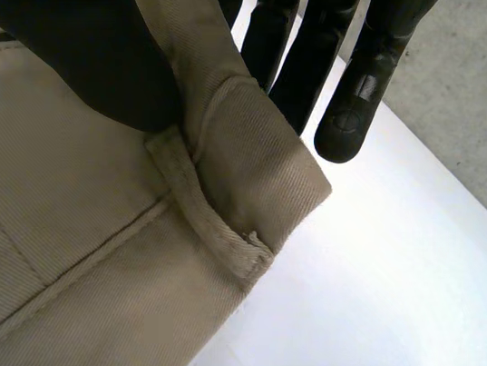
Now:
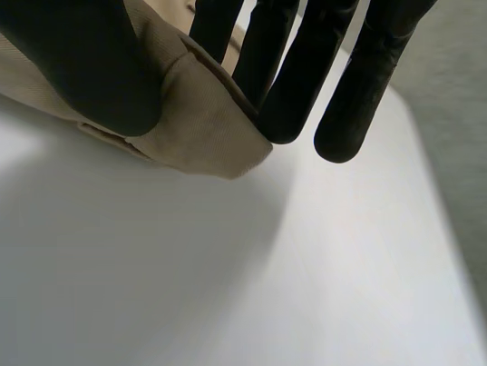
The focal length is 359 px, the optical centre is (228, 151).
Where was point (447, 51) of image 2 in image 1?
out of view
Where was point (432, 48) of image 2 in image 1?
out of view
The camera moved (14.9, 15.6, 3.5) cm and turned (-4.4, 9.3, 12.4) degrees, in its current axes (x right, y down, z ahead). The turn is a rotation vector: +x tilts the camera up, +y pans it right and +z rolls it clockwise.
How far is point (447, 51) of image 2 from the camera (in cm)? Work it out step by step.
Same point in image 1: out of view, so can't triangulate
Depth ≈ 56.1 cm
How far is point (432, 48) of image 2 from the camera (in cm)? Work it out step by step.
Same point in image 1: out of view, so can't triangulate
Depth ≈ 56.5 cm
